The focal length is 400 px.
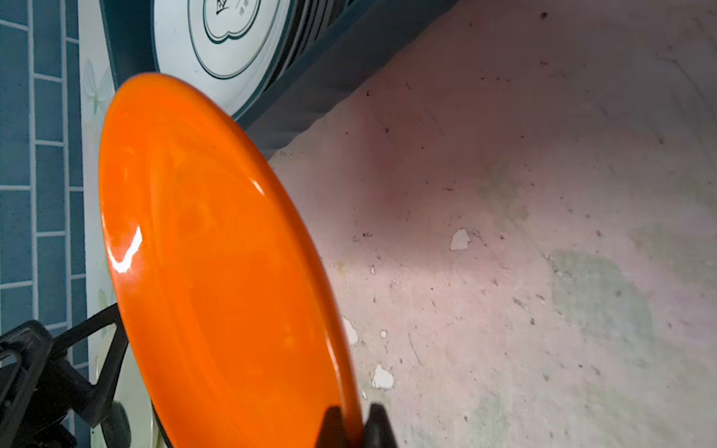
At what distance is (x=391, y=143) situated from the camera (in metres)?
0.24

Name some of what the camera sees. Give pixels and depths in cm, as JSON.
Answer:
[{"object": "cream plate", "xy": [134, 434], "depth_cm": 47.1}]

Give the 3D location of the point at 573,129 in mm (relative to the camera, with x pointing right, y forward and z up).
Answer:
(95, 177, 39)

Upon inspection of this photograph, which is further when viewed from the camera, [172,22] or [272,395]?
[172,22]

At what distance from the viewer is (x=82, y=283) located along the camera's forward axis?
618 millimetres

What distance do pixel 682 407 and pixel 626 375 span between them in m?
0.02

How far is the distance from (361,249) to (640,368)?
0.15 meters

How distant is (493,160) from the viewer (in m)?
0.20

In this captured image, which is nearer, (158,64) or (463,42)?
(463,42)

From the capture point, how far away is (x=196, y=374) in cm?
16.3

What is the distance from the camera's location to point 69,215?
1.983 ft

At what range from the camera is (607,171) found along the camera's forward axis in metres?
0.17

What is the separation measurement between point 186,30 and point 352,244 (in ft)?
0.61

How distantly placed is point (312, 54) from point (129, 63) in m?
0.20

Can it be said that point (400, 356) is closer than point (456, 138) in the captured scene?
No

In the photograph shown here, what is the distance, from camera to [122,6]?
30.8 cm

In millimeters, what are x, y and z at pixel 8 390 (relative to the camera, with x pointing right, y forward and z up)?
(-164, 190, -72)

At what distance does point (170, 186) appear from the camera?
0.14 meters
